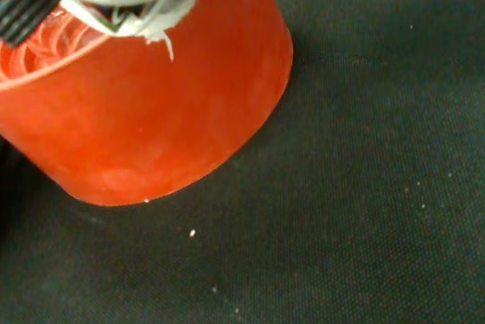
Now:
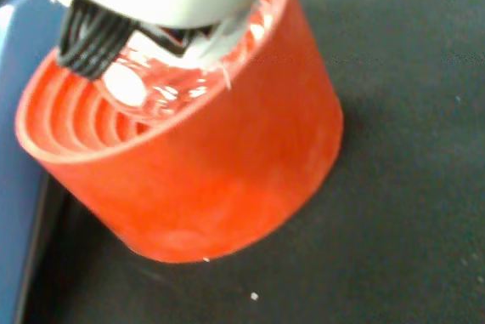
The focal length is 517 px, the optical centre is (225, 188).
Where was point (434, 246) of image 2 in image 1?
[377, 174]
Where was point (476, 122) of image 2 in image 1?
[427, 49]
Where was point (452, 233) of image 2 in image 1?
[396, 161]
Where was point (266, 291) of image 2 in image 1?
[204, 228]
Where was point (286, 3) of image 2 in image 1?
out of view
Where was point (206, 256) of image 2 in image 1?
[146, 197]
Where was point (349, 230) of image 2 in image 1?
[292, 164]
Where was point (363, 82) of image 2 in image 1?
[315, 15]
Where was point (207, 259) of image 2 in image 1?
[147, 201]
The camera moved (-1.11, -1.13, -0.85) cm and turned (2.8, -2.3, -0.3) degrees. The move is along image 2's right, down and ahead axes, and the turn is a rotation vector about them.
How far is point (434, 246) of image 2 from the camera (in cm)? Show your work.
Match in image 1: (377, 174)
Lens distortion: small
Without the rotation = (377, 174) rotated by (-2.8, 2.3, 0.3) degrees = (400, 200)
Shift in y = 200 − 246 = -46 px
Pixels from centre = 200 − 188 = 12 px
Depth = (focal length × move down − pixels from centre × move ahead) / shift = (517 × (-1.13) − 12 × (-0.85)) / (-46) = (-584.21 − (-10.2)) / (-46) = -574.01 / (-46) = 12.5 cm
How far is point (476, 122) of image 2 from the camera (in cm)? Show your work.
Match in image 1: (427, 49)
Lens distortion: small
Without the rotation = (427, 49) rotated by (-2.8, 2.3, 0.3) degrees = (449, 75)
Shift in y = 75 − 122 = -47 px
Pixels from centre = 75 − 188 = -113 px
Depth = (focal length × move down − pixels from centre × move ahead) / shift = (517 × (-1.13) − (-113) × (-0.85)) / (-47) = (-584.21 − 96.05) / (-47) = -680.26 / (-47) = 14.5 cm
